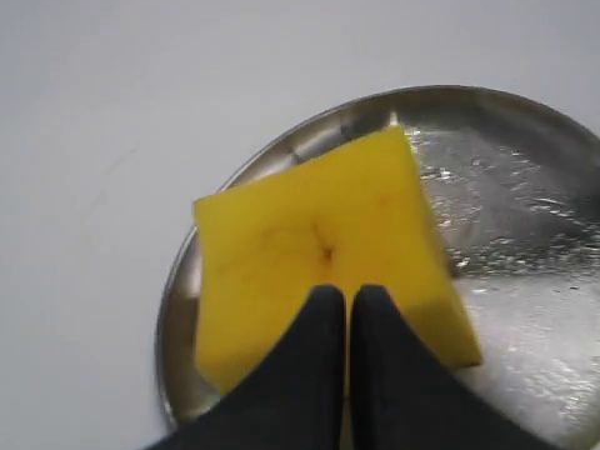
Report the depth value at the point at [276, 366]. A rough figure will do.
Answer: 9 cm
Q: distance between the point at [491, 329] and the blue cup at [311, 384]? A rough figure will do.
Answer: I don't see a blue cup.
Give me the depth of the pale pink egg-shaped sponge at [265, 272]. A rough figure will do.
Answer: I can't spot any pale pink egg-shaped sponge.
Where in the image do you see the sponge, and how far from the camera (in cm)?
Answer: [316, 240], 29 cm
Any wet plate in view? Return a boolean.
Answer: true
